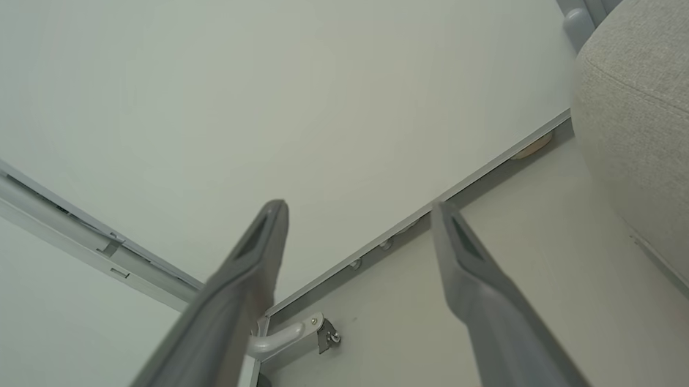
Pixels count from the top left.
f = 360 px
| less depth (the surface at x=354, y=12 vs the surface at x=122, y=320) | the surface at x=354, y=12 |
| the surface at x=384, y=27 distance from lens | 541 mm |
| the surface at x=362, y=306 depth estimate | 798 mm |
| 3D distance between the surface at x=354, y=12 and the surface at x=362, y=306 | 589 mm |
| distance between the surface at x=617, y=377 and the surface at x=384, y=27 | 550 mm |
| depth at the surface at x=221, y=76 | 580 mm |
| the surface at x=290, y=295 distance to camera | 886 mm |
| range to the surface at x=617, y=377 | 408 mm |
